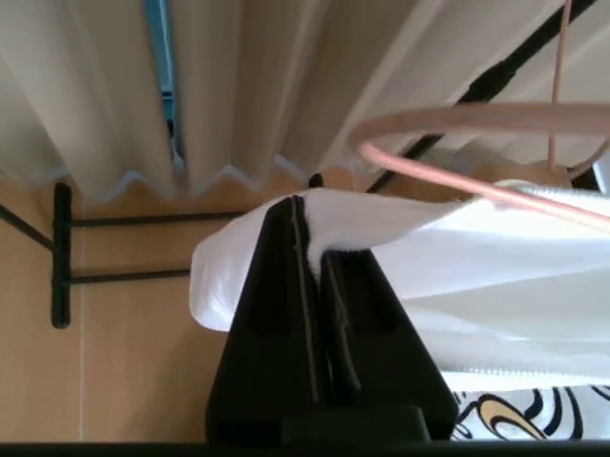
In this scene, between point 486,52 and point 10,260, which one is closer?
point 486,52

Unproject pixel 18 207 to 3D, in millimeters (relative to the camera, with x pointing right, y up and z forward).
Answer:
(-808, 59, 1096)

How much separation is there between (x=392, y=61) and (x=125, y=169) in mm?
773

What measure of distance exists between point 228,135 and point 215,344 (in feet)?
1.86

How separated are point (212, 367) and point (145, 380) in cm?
17.8

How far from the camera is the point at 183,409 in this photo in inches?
41.57

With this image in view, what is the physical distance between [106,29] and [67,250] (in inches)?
27.27

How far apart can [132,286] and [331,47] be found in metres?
0.81

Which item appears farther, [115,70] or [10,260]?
[10,260]

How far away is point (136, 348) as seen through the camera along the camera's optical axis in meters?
1.07

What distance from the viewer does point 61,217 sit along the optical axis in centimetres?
110.2

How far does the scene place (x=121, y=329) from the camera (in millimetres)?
1078

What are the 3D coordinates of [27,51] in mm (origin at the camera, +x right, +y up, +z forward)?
(-457, 292, 639)

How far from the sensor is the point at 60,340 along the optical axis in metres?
1.03

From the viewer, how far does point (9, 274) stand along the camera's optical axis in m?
1.05

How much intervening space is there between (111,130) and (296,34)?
51.5 cm

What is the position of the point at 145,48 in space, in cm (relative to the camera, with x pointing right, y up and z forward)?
(-26.8, 30.2, 66.9)

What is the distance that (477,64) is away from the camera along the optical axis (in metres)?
0.84

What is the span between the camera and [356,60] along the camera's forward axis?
793 mm

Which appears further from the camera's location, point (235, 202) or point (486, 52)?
point (235, 202)

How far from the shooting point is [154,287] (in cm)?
113.0
